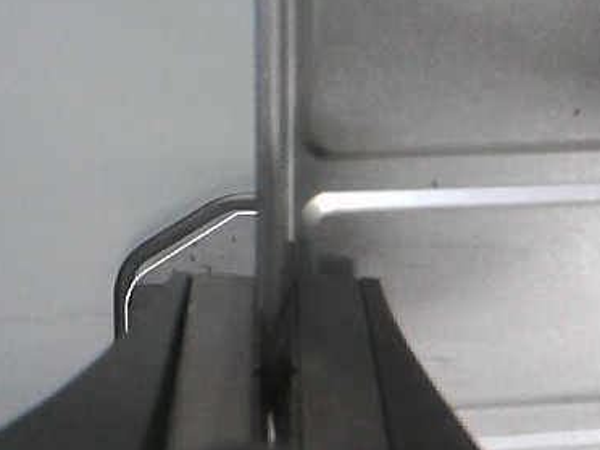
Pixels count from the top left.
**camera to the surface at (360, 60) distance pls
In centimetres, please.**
14.0

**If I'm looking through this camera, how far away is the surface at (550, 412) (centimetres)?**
17.9

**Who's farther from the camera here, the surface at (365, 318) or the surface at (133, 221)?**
surface at (133, 221)

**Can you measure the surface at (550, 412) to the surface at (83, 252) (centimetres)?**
82.3

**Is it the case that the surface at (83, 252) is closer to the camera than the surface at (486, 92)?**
No

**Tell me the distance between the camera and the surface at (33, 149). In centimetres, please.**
90.2

